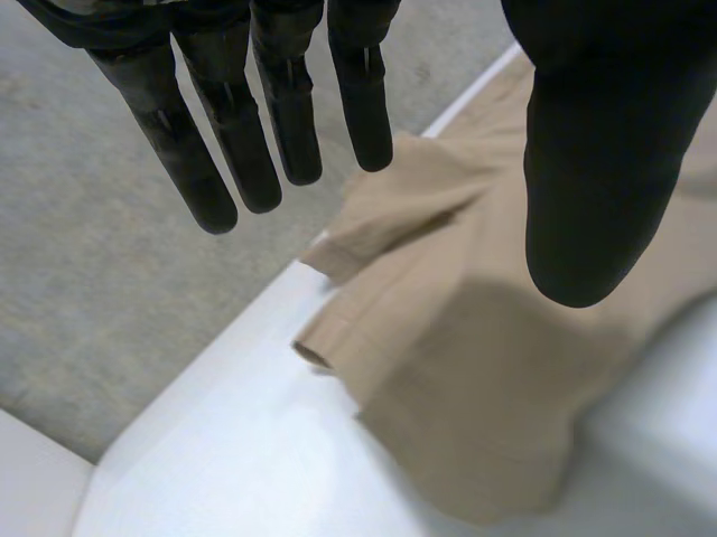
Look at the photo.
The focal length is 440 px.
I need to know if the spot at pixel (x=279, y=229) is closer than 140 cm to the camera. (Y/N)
Y.

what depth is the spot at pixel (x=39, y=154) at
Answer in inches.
It's about 21.9 in away.

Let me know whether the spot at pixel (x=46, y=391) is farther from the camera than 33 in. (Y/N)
N.

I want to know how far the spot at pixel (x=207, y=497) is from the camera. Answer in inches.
About 13.4 in.

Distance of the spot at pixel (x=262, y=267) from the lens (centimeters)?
I'd say 67.9 cm.

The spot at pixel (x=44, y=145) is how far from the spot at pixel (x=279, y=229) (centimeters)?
The distance is about 32.0 cm.

